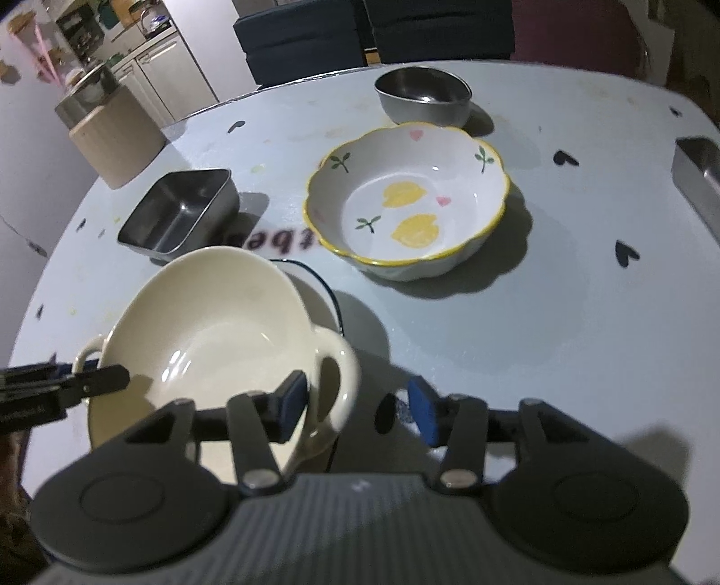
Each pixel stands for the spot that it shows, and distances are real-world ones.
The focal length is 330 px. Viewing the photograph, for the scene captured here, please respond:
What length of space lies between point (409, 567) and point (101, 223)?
596 millimetres

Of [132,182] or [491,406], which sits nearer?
[491,406]

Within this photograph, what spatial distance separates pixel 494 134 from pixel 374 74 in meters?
0.232

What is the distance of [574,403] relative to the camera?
0.166m

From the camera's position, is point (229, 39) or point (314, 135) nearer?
point (314, 135)

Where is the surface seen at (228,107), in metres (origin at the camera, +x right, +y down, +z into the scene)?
(-0.229, -0.344, 0.472)

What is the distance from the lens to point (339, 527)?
0.148ft

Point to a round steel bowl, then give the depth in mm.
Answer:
(423, 95), 320 mm

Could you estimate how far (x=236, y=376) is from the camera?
194 millimetres

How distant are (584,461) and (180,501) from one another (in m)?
0.079

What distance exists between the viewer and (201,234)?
26.2 cm

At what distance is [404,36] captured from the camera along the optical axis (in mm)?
643

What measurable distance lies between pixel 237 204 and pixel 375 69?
1.044 feet

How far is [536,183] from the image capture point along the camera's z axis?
24.7cm

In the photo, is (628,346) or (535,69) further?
(535,69)

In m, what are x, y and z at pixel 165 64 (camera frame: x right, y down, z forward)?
(-1.324, -1.638, 1.521)

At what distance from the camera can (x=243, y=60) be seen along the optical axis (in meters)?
1.549

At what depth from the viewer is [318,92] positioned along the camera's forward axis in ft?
1.342
